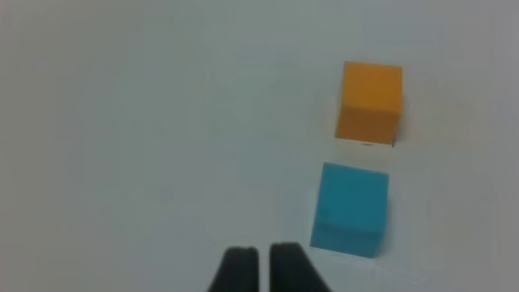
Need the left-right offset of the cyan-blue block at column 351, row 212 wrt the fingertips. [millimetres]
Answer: 65 right
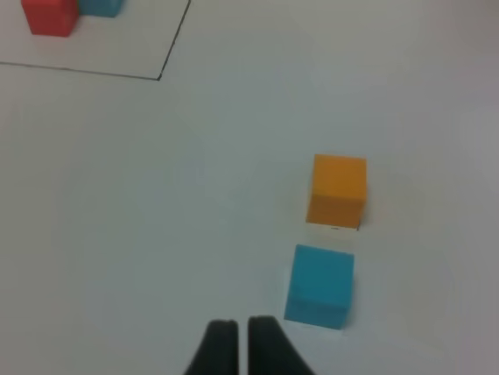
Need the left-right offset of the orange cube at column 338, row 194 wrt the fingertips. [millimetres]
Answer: 87 right
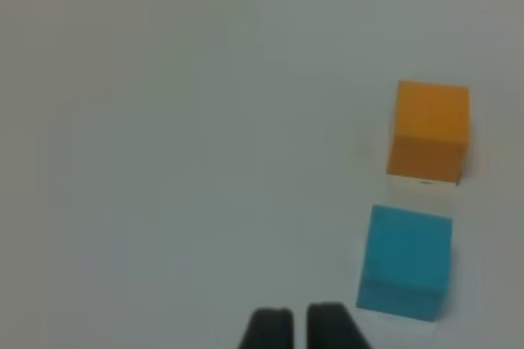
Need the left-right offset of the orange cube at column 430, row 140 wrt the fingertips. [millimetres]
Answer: 87 right
